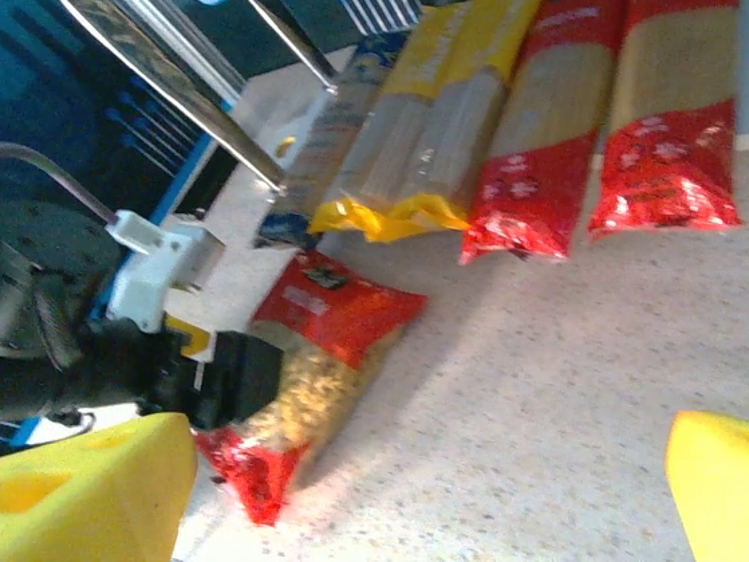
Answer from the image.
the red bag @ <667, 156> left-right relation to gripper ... Right.
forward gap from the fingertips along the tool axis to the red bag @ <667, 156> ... 22.4 centimetres.
